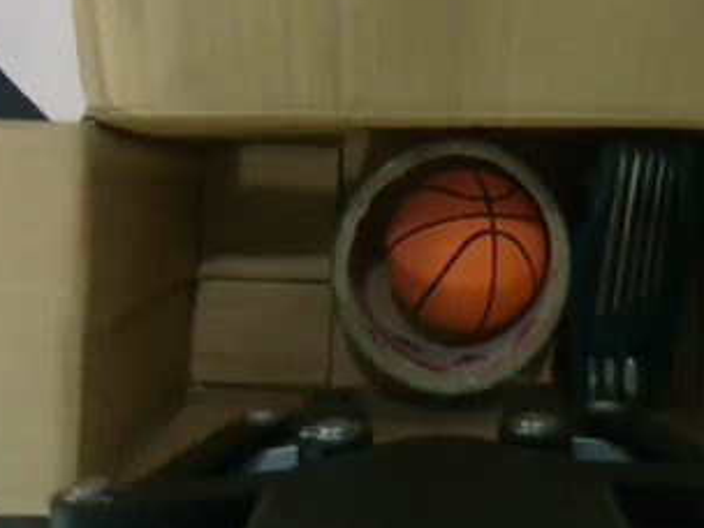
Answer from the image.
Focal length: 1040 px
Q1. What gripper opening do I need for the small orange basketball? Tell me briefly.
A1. Somewhere near 6.2 cm.

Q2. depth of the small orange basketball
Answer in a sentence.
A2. I'd say 36.5 cm.

